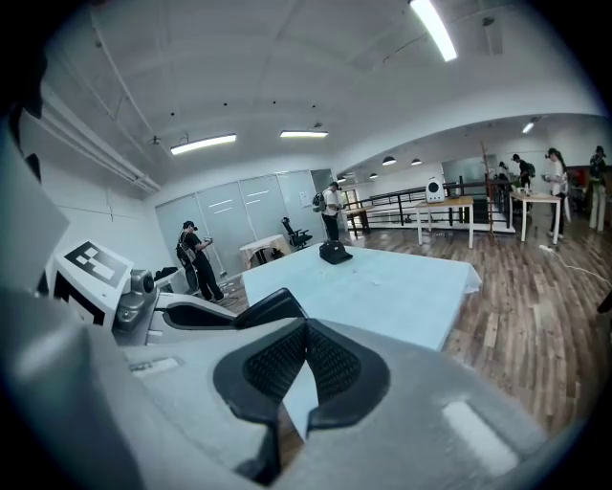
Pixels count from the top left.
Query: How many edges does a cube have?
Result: A cube has 12 edges.
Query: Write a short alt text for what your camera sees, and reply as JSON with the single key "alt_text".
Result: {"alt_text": "Fisheye view past a robot gripper of a black cap on a pale table, with people standing around a bright room with a wood-look floor."}
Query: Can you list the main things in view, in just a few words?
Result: Gripper, black cap, tables, people, office chair, ceiling lights
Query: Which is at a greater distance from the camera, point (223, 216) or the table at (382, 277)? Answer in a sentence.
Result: The farther one is point (223, 216).
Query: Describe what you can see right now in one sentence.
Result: Beyond my gripper's dark fingers there is a light-coloured table with a black cap on it, in a large white room where several people are standing near other tables and glass panels.
